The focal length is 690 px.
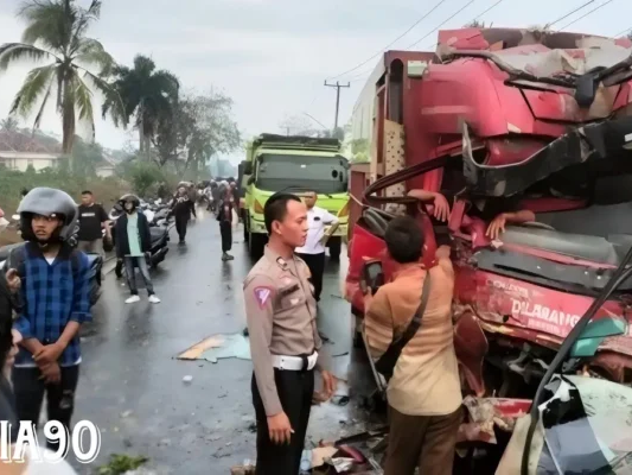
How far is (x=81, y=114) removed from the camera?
84.4ft

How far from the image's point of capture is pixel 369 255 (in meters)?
5.28

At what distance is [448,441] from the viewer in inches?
130

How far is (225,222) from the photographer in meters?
14.6

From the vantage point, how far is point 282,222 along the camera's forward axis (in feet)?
10.7

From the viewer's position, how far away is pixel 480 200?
178 inches

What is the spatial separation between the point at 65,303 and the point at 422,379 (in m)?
1.90

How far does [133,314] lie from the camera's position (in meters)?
9.28

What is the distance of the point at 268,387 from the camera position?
3.08 meters

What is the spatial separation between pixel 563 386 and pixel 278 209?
1.51 m

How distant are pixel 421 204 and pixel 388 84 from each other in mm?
1223

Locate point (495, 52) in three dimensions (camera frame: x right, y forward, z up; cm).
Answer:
(131, 503, 135)

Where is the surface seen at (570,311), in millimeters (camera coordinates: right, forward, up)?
(1345, 3604, -391)

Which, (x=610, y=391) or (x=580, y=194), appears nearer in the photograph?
(x=610, y=391)

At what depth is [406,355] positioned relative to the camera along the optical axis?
327 centimetres

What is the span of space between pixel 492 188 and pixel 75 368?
266 cm

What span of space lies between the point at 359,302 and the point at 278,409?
236 centimetres

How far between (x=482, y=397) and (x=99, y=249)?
10366 mm

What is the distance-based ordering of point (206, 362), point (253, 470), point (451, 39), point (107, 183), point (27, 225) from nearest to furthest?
point (27, 225) < point (253, 470) < point (451, 39) < point (206, 362) < point (107, 183)

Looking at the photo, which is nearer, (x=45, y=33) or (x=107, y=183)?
(x=45, y=33)

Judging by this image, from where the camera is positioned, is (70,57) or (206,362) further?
(70,57)

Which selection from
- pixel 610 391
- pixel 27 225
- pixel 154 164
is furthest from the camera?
pixel 154 164

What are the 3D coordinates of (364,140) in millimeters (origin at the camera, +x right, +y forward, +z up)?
(570, 8057, 1130)
